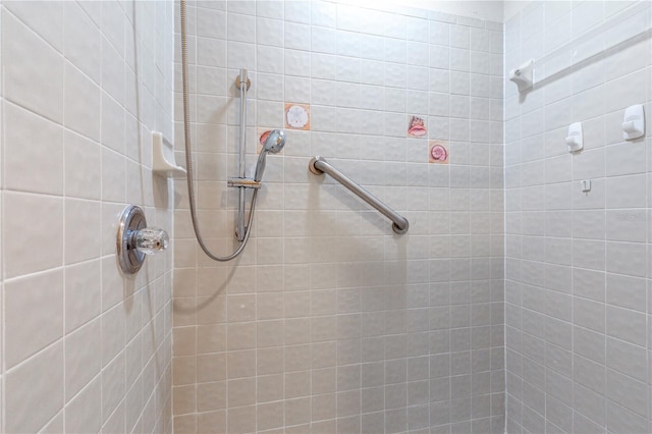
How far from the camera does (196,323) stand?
3.50 ft

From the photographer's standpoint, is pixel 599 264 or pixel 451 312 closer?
pixel 599 264

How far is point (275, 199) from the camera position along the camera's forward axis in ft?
3.67

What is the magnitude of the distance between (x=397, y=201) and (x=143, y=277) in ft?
2.93

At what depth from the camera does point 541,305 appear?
3.87ft

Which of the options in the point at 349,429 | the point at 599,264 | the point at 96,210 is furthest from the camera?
the point at 349,429

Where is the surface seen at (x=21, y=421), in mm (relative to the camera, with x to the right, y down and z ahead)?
(-330, 221, 339)

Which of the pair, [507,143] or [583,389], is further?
[507,143]

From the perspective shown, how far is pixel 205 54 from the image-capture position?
1.06 metres

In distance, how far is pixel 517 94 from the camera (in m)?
1.28

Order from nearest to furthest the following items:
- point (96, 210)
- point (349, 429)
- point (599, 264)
point (96, 210), point (599, 264), point (349, 429)

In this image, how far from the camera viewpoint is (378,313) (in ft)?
3.98

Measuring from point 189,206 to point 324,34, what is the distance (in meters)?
0.79

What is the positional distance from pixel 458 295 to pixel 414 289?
0.21 m

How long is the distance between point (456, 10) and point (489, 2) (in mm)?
172

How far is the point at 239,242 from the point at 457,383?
1050 millimetres

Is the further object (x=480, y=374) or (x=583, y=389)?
(x=480, y=374)

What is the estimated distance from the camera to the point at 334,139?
117 centimetres

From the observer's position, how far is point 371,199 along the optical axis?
1.13 metres

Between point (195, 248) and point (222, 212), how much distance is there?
151 mm

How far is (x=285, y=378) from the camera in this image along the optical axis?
113 centimetres

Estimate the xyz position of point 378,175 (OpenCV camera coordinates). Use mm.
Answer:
(204, -160, 1215)

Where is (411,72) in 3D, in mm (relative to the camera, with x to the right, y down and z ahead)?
(339, -574, 1246)
